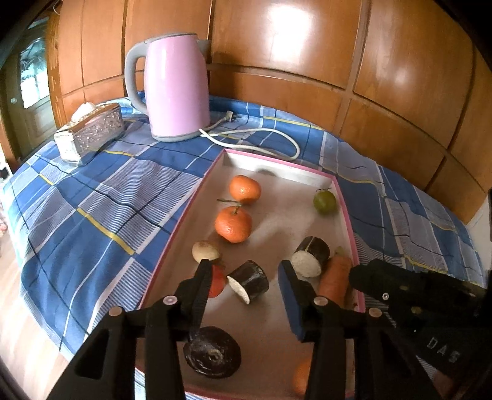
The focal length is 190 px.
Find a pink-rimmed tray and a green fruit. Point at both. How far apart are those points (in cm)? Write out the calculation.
Pink-rimmed tray: at (343, 212), depth ≈ 22.7 cm
Green fruit: at (324, 202), depth ≈ 24.2 cm
Gap in the image plane ≈ 2.7 cm
Depth gap = 24.2 - 22.7 = 1.5 cm
Total distance = sqrt(gap in the image plane^2 + depth gap^2) = sqrt(2.7^2 + 1.5^2) = 3.1 cm
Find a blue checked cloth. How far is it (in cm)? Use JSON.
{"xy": [101, 197], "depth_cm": 23.7}
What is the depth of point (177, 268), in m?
0.17
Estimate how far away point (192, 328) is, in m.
0.07
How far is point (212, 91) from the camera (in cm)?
46.0
